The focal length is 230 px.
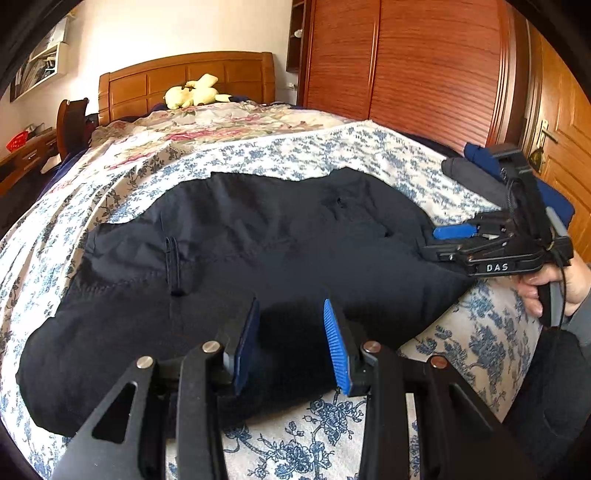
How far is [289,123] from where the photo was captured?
945 mm

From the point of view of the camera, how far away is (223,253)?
0.201m

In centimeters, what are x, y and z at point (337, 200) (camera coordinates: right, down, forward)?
(5.4, -5.5, 26.9)

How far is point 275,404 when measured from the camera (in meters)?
0.109

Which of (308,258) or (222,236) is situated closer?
(308,258)

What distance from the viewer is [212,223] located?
0.231 metres

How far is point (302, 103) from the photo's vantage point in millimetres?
1494

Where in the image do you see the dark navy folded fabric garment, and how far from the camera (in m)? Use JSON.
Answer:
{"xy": [240, 251], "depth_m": 0.203}

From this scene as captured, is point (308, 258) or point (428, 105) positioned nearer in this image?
point (308, 258)

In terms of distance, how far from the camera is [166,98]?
1.142 m

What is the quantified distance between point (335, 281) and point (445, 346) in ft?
0.381

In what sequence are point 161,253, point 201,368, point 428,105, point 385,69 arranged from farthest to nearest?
point 385,69 > point 428,105 > point 161,253 > point 201,368

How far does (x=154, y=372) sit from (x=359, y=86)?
1.391 m

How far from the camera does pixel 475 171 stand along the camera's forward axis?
401mm

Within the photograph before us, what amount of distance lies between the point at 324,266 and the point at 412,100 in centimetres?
101.7

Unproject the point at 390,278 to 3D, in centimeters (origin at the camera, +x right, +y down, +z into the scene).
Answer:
(7.7, 2.6, 16.8)

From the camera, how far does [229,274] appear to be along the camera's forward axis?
0.181m

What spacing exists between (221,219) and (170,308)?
0.392 feet
